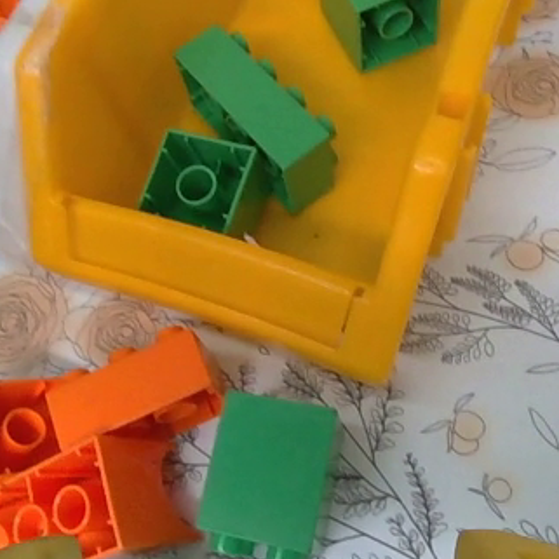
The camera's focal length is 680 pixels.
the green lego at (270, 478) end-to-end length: 5 cm.
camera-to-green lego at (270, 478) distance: 18 cm.
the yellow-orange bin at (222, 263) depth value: 19 cm.
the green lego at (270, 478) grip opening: 3 cm.
